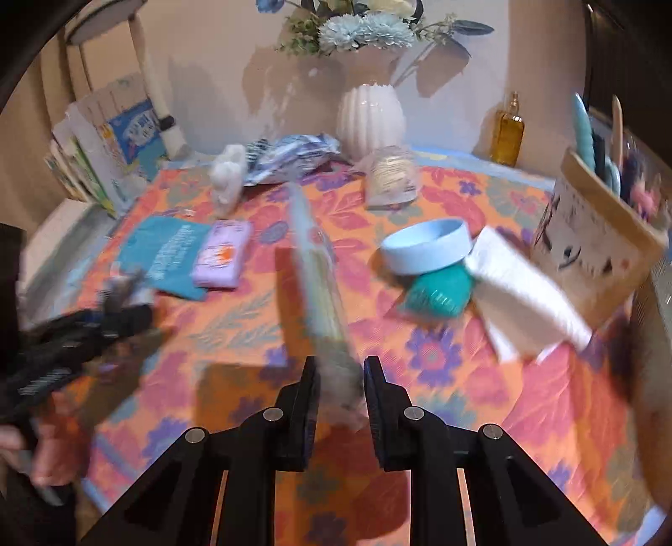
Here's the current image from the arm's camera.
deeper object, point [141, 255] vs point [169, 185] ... point [169, 185]
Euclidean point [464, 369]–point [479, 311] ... 47 mm
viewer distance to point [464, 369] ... 149 mm
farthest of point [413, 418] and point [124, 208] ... point [124, 208]
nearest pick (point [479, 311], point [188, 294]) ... point [479, 311]
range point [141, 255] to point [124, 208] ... 342 mm
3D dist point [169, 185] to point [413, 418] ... 500 mm
